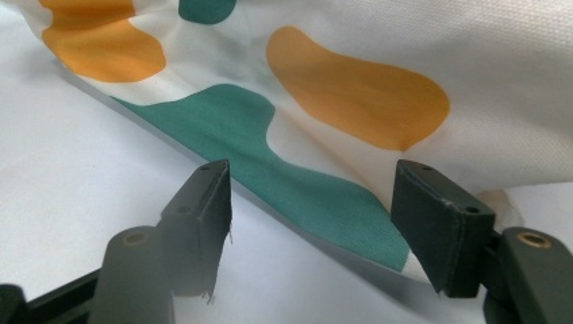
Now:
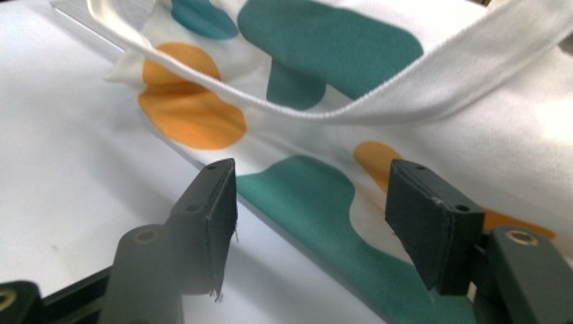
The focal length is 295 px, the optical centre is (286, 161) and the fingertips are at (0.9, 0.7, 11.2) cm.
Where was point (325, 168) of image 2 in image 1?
[247, 95]
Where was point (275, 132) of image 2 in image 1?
[194, 60]
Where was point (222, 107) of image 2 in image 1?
[137, 37]
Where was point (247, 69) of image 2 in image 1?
out of view
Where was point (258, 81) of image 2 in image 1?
[174, 5]
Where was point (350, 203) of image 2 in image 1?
[269, 123]
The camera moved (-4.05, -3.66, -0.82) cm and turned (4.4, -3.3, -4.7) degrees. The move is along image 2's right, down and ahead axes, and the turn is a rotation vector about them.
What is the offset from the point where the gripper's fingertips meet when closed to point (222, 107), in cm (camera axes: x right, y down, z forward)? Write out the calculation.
In image 1: (137, 37)
Lens distortion: small
Corrected for the turn = (137, 37) rotated by (-4.4, 3.3, 4.7) degrees = (171, 55)
Disparity in y = 55 - 107 = -52 px
Pixels from centre = 55 - 161 = -106 px
Depth = (focal length * move down - pixels from centre * move ahead) / disparity = (295 * (-3.66) - (-106) * (-0.82)) / (-52) = (-1079.7 - 86.92) / (-52) = -1166.62 / (-52) = 22.4 cm
Right of the camera = (x - centre x) * depth / focal length = (222 - 286) * 22.4 / 295 = -4.9 cm
Down from the camera = (y - centre y) * depth / focal length = (107 - 161) * 22.4 / 295 = -4.1 cm
From the fingertips = (right, down, depth) - fingertips = (-4.9, -4.1, 22.4) - (0.9, 0.7, 11.2) = (-5.8, -4.8, 11.2) cm
Would the fingertips close on that exact spot? no
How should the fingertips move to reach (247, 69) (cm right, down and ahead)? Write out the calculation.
In image 1: out of view, so can't triangulate
Depth ~ 20.6 cm
Right of the camera = (x - centre x) * depth / focal length = (247 - 286) * 20.6 / 295 = -2.7 cm
Down from the camera = (y - centre y) * depth / focal length = (69 - 161) * 20.6 / 295 = -6.4 cm
From the fingertips = (right, down, depth) - fingertips = (-2.7, -6.4, 20.6) - (0.9, 0.7, 11.2) = (-3.6, -7.1, 9.4) cm
Would the fingertips close on that exact spot? no
